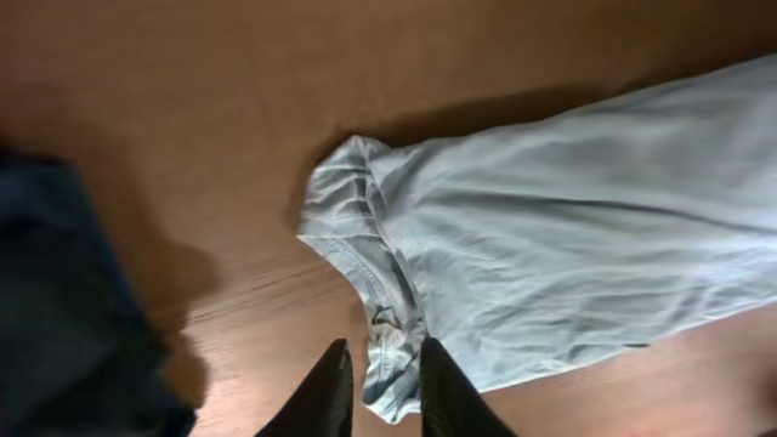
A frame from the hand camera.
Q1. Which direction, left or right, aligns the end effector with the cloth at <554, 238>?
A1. right

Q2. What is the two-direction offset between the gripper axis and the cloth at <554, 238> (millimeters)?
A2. right by 124, then down by 72

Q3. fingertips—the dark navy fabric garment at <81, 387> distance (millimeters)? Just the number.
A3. 239

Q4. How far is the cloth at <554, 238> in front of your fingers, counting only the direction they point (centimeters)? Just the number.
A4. 19.0

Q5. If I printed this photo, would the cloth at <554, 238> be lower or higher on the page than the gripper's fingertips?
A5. higher

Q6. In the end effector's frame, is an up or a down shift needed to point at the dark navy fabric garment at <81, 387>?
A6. down

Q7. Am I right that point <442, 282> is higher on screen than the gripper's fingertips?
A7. yes

